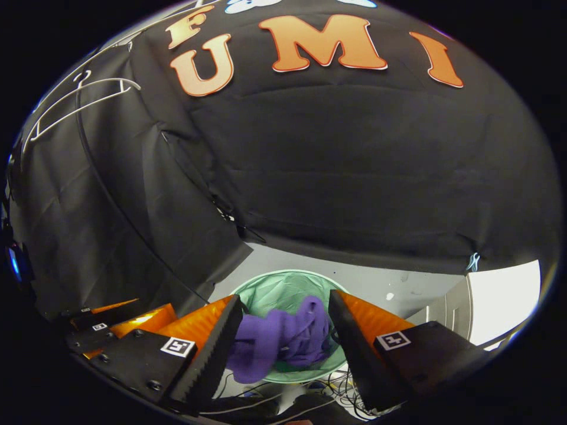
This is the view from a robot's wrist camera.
the spot at pixel (191, 86) depth estimate: 561mm.
the spot at pixel (437, 246) depth estimate: 697mm.
the spot at pixel (370, 98) depth estimate: 466mm.
the spot at pixel (273, 242) depth estimate: 1093mm.
the spot at pixel (378, 275) depth estimate: 810mm.
the spot at pixel (198, 180) depth estimate: 929mm.
